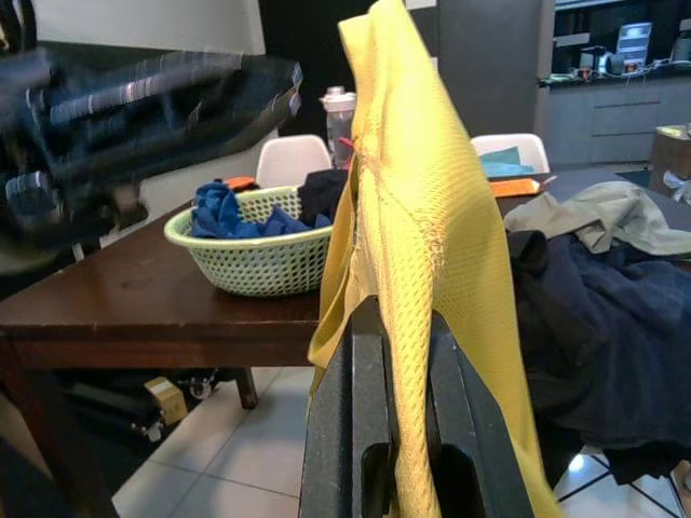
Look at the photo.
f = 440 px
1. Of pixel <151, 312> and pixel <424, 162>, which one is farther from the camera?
pixel <151, 312>
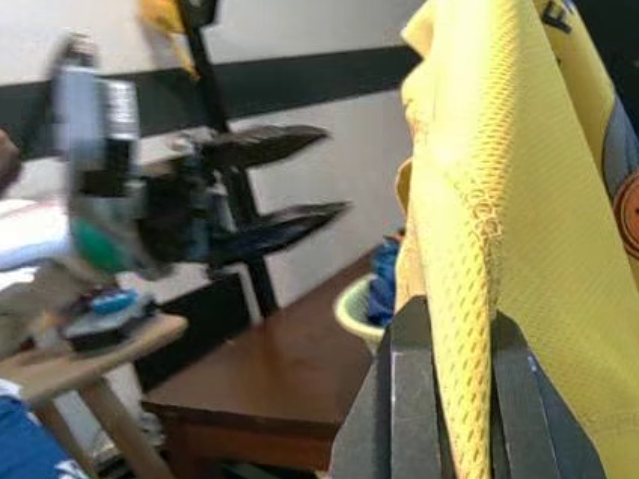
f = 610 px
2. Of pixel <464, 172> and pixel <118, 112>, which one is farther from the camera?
pixel <118, 112>
